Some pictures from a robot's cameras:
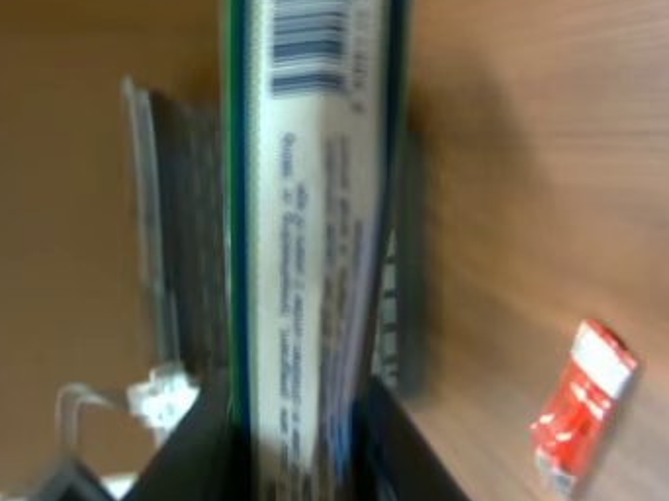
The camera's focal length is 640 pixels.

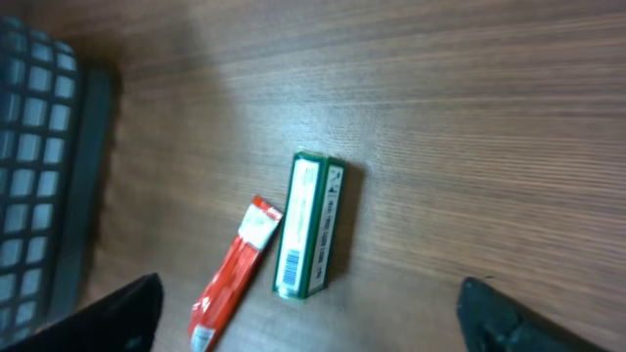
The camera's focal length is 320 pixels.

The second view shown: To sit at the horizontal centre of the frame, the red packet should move right.
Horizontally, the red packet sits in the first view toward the right.
